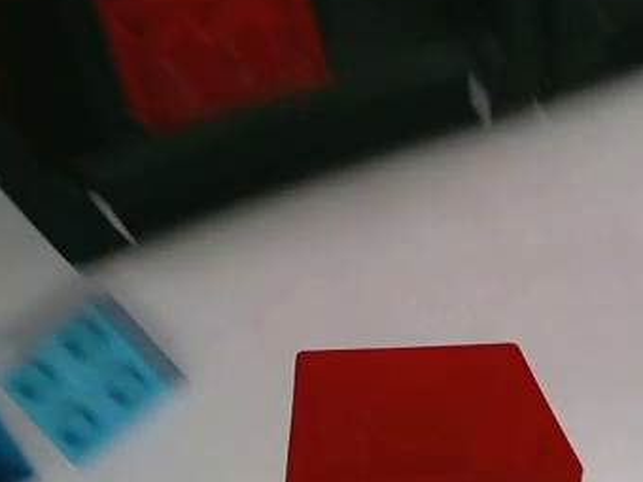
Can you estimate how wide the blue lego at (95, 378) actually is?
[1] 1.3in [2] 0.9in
[1] 1.3in
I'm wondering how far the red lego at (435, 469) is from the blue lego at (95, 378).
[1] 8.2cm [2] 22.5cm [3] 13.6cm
[3] 13.6cm
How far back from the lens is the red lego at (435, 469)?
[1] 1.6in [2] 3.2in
[2] 3.2in
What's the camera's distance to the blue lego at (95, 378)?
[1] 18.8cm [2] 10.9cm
[1] 18.8cm
